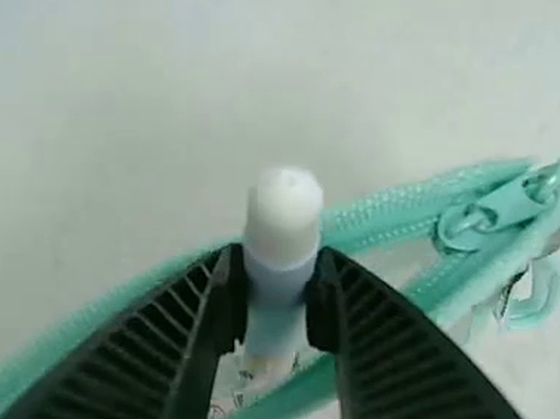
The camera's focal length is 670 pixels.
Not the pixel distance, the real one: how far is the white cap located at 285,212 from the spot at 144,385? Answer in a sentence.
The segment joining the white cap located at 285,212 and the spot at 144,385 has a length of 4.3 cm.
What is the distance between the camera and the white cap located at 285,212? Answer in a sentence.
The white cap located at 285,212 appears at a camera distance of 12.8 cm.
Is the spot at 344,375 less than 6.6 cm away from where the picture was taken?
No.
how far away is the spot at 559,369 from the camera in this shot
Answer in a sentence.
The camera is separated from the spot at 559,369 by 29.7 cm.
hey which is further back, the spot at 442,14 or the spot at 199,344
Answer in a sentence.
Between the spot at 199,344 and the spot at 442,14, the one that lies farther from the camera is the spot at 442,14.
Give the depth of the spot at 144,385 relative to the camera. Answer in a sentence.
The z-distance from the camera to the spot at 144,385 is 9.9 cm.
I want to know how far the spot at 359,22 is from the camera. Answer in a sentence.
In camera coordinates, the spot at 359,22 has a depth of 34.8 cm.
